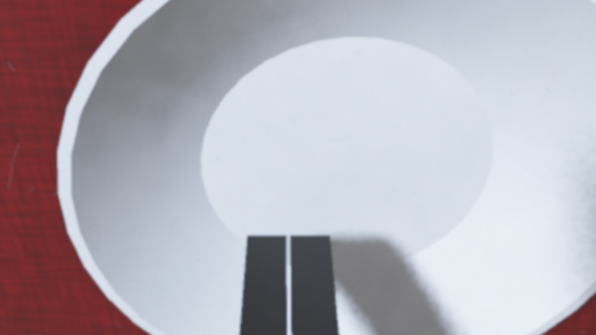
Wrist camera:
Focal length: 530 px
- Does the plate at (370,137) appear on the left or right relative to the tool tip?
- Right, as far as I can tell.
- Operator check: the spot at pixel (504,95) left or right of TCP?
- That's right.
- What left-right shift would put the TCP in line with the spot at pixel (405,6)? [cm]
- Approximately 2.5 centimetres to the right.
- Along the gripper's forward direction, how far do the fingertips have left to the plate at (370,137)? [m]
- Roughly 0.022 metres.
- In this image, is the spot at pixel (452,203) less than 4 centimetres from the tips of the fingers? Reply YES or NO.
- NO
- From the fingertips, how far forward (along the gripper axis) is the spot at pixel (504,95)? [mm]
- Approx. 20 millimetres.
